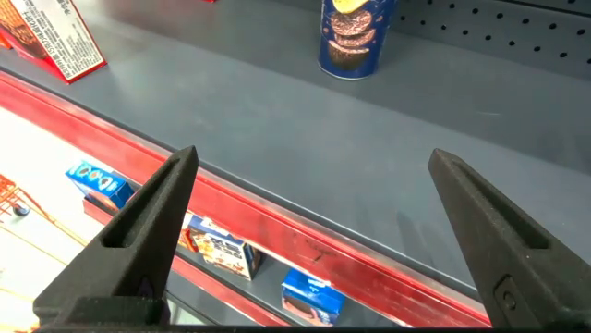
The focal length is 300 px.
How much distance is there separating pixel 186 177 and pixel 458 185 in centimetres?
9.5

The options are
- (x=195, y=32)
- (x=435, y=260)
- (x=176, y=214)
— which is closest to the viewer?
(x=176, y=214)

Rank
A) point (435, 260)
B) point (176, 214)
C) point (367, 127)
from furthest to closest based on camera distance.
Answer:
point (367, 127)
point (435, 260)
point (176, 214)

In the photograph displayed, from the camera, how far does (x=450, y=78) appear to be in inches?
12.98

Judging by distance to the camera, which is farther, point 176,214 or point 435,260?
point 435,260

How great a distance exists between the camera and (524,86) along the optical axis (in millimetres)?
323

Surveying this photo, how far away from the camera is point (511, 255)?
7.7 cm

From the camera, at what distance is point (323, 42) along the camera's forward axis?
1.028 ft

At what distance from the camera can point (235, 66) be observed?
335mm

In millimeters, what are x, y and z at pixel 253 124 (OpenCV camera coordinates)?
(-38, -39, 281)

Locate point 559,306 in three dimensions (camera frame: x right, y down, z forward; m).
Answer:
(0.056, 0.030, 0.064)

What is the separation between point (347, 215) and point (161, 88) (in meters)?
0.231

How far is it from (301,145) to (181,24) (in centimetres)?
25.6

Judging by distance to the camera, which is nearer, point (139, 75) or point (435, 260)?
point (435, 260)

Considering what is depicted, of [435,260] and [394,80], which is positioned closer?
[435,260]

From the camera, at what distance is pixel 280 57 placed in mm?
343

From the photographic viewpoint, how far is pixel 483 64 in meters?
0.347

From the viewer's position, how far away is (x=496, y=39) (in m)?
0.355

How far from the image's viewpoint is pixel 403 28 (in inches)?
15.19

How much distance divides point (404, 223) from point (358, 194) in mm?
39

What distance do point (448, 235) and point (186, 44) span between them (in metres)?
0.343

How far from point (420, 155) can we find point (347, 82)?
0.362 feet

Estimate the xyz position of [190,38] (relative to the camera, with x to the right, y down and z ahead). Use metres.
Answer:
(-0.127, -0.157, 0.370)
